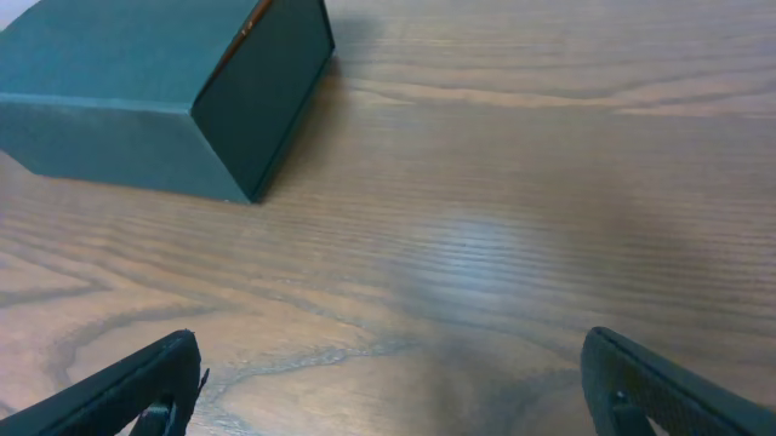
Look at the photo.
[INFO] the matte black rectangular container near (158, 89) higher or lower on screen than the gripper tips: higher
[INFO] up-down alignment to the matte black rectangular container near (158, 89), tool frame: up by 0.05 metres
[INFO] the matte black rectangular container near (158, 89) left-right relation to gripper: left
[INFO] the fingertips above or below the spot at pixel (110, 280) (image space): below
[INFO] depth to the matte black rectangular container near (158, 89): 0.21 metres
